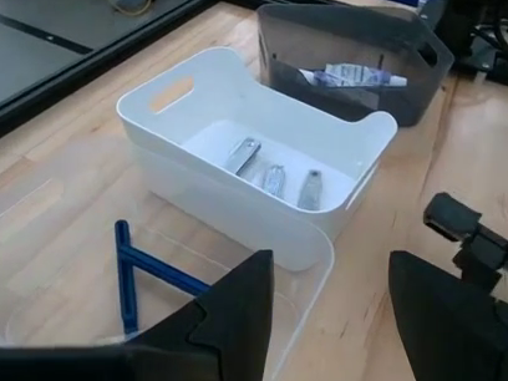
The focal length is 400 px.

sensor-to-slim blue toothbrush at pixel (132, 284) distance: 0.290 m
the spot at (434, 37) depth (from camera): 0.437 m
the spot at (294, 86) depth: 0.399 m
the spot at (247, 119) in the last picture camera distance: 0.420 m
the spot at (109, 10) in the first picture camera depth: 2.524 m
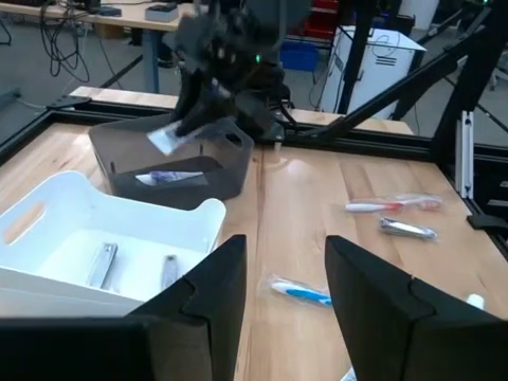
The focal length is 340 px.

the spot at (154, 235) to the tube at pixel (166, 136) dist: 0.122 m
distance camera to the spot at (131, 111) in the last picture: 0.672 m
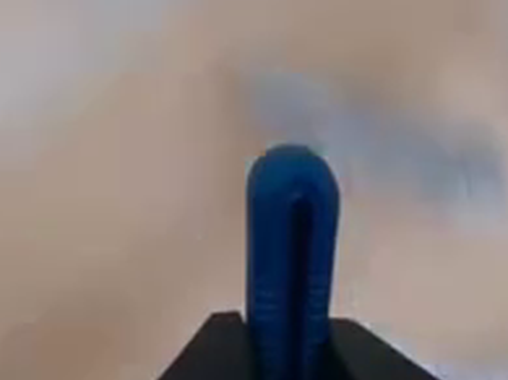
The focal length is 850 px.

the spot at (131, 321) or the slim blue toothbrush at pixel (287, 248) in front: the slim blue toothbrush at pixel (287, 248)
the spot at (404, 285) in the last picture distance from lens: 0.244 m
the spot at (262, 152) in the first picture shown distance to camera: 0.396 m
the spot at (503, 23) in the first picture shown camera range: 0.591 m
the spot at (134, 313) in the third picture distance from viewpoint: 0.221 m
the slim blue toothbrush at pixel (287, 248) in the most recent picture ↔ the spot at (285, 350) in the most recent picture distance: 0.012 m
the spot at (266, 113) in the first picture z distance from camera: 0.403 m
